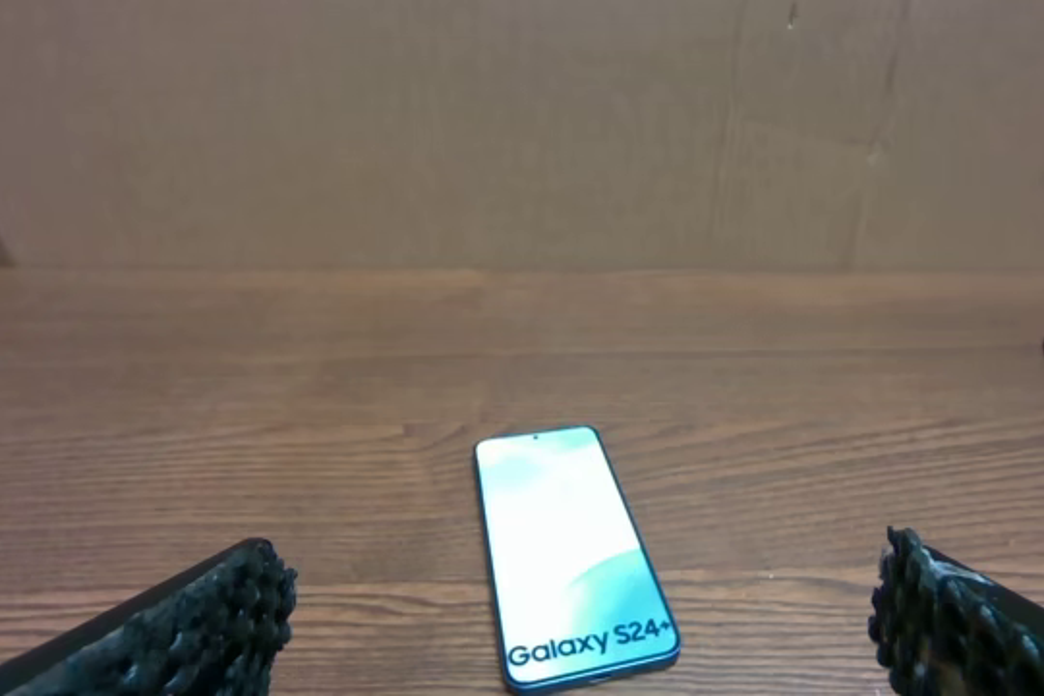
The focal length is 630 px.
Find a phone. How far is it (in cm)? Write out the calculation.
Location: (580, 608)
Edges: (490, 568), (643, 547)
Apparent span = √((643 - 490)² + (568 - 547)²) = 154 px
True span ≈ 7.4 cm
Depth = focal length × true span / apparent span = 630 × 7.4 / 154 = 30.3 cm
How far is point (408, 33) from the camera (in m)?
0.522
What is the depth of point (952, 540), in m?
0.329
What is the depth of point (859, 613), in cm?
28.8
